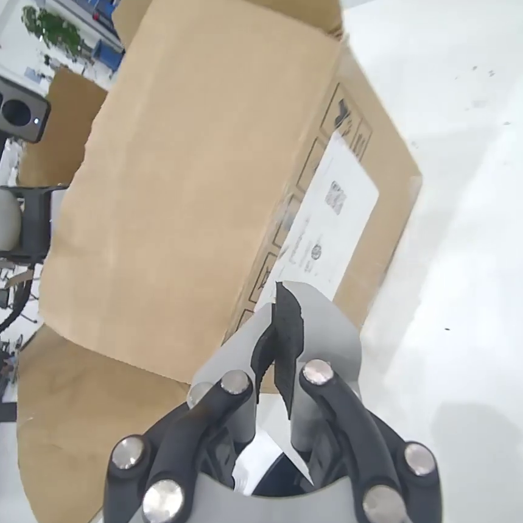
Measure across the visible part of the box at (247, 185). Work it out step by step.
Real size ≈ 25.2 cm
Edges: (88, 141), (403, 229)
Size in pixels = √((403 − 88)² + (229 − 141)²) = 327 px
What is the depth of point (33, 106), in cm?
19.4
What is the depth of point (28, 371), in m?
0.289
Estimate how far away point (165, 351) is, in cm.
16.8
